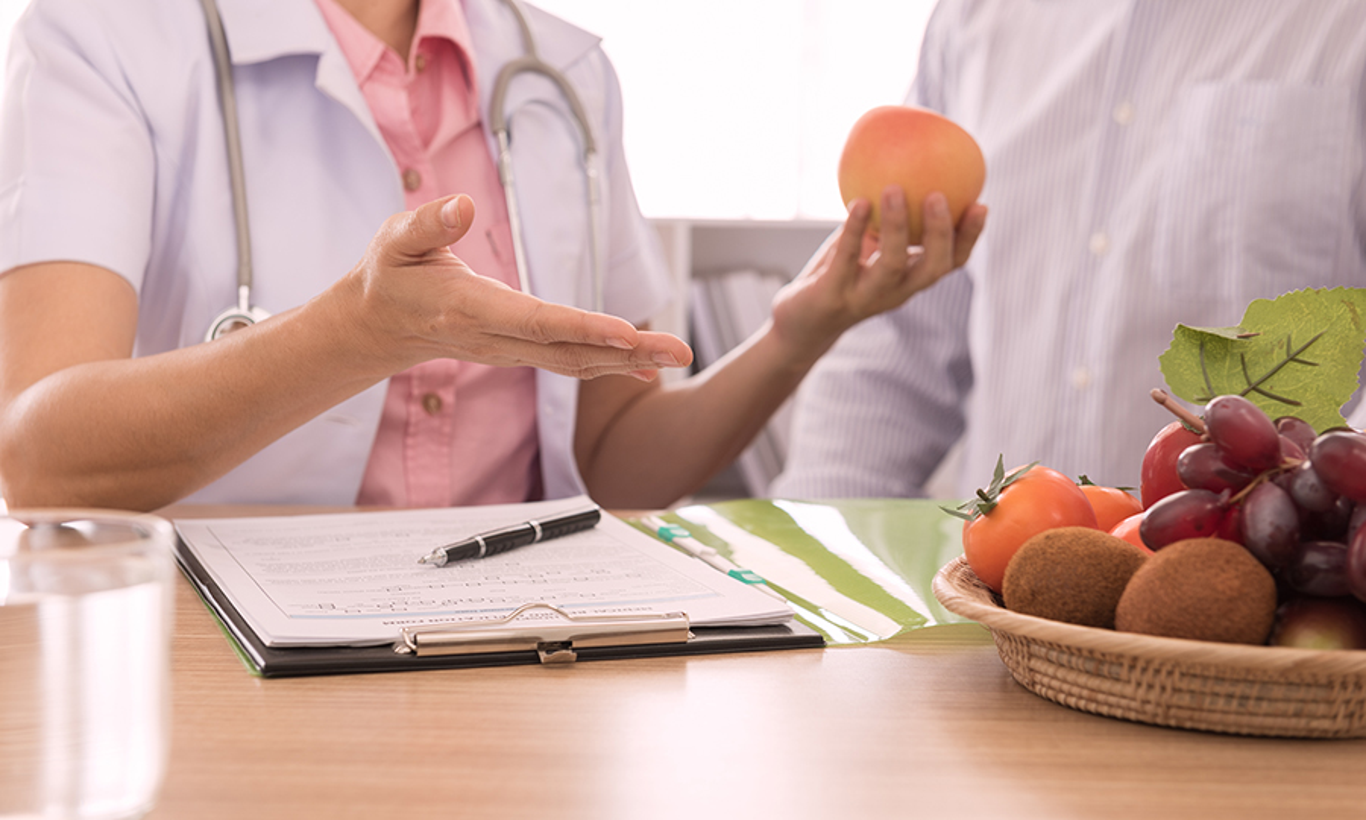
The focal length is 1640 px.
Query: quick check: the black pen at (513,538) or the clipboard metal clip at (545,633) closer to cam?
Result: The clipboard metal clip
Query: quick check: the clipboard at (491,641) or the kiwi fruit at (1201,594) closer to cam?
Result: The kiwi fruit
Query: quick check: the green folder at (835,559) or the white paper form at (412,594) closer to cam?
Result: The white paper form
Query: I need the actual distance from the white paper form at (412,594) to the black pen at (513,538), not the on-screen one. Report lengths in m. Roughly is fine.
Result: 0.09 m
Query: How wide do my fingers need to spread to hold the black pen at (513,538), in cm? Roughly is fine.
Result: 1 cm
